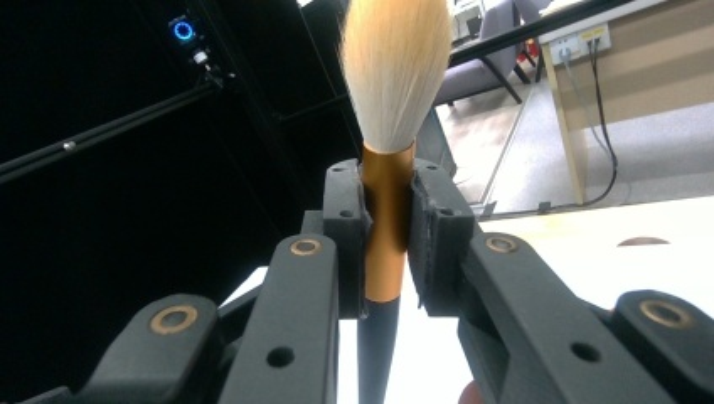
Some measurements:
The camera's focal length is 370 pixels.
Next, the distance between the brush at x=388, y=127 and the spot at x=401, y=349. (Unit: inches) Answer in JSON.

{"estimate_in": 12}

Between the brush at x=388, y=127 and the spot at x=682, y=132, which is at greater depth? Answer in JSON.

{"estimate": "spot at x=682, y=132"}

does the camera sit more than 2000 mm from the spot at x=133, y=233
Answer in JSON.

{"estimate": false}

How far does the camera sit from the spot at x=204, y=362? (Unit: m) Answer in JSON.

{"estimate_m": 0.05}

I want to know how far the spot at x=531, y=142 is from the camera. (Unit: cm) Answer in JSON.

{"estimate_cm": 232}

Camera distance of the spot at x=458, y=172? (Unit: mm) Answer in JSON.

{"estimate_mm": 2387}

